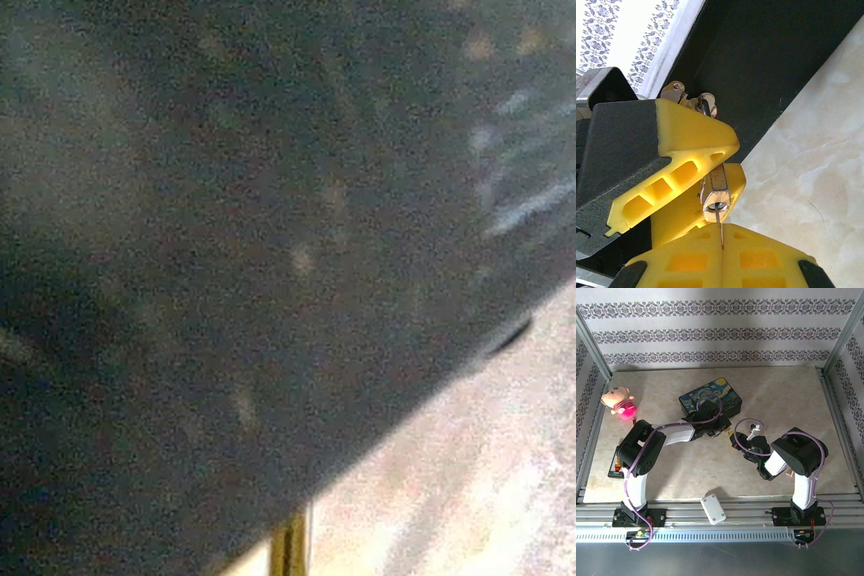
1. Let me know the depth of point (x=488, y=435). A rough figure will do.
27 cm
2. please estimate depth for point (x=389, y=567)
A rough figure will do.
23 cm
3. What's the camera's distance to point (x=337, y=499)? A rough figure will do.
20 cm
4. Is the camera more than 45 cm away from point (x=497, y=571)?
no
